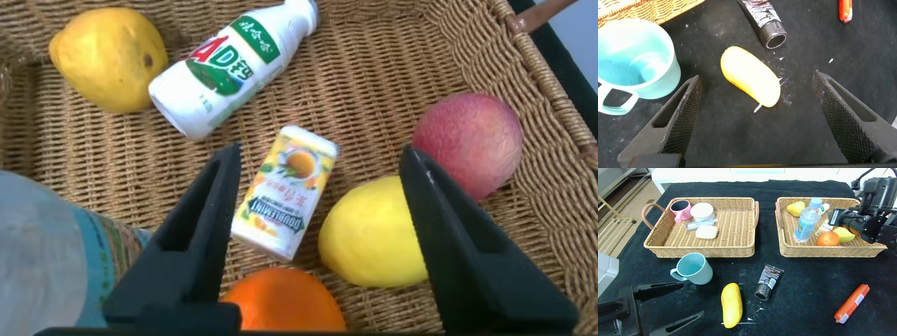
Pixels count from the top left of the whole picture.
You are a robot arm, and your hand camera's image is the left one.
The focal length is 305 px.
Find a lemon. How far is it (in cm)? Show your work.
Pixel: (375, 232)
Edges: (352, 190), (381, 286)
Size in the image = sqrt((381 - 352)^2 + (286 - 190)^2) = 100 px
Actual size ≈ 5.7 cm
Distance = focal length * actual size / size in the image = 305 * 5.7 / 100 = 17.4 cm
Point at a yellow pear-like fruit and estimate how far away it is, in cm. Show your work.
Pixel: (106, 56)
Edges: (79, 93), (150, 21)
Size in the image = sqrt((150 - 79)^2 + (93 - 21)^2) = 101 px
Actual size ≈ 7.0 cm
Distance = focal length * actual size / size in the image = 305 * 7.0 / 101 = 21.1 cm
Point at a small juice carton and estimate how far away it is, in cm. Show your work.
Pixel: (284, 190)
Edges: (257, 249), (312, 133)
Size in the image = sqrt((312 - 257)^2 + (249 - 133)^2) = 128 px
Actual size ≈ 8.1 cm
Distance = focal length * actual size / size in the image = 305 * 8.1 / 128 = 19.3 cm
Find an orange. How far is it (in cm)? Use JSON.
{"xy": [276, 313], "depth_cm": 13.6}
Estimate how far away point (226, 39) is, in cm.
20.9
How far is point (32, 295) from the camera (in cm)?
8.3
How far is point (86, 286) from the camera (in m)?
0.10
